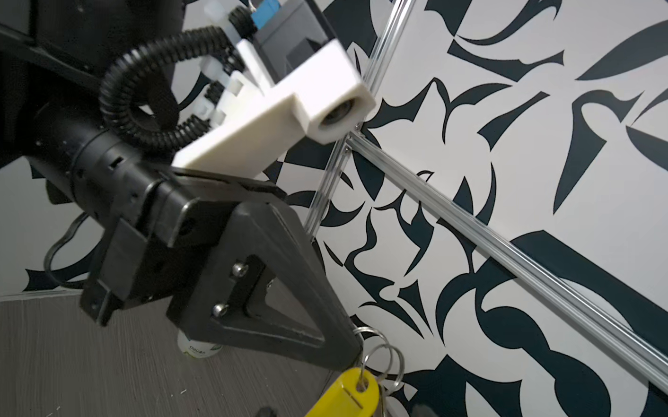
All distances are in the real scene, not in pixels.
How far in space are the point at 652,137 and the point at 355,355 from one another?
0.518m

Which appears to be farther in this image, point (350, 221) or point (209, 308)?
point (350, 221)

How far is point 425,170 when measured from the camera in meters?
0.675

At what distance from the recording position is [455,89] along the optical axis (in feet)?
2.093

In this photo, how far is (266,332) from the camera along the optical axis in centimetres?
14.7

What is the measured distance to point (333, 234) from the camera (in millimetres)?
882

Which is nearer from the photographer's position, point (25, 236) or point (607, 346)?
point (607, 346)

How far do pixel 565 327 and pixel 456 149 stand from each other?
34.5cm

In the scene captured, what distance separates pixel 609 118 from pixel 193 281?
1.864 feet

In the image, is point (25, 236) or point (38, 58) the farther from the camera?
point (25, 236)

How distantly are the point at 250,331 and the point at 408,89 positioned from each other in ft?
2.232

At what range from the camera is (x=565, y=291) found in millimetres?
448

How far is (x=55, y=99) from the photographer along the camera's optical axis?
17.3 cm

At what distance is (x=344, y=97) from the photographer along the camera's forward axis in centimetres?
13.3

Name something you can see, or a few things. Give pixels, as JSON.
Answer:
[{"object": "keyring", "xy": [387, 353]}]

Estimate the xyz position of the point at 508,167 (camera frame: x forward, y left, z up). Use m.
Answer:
(0.549, -0.304, 0.065)

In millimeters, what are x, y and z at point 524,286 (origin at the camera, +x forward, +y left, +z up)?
(514, -323, -125)

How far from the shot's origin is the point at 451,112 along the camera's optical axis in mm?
641
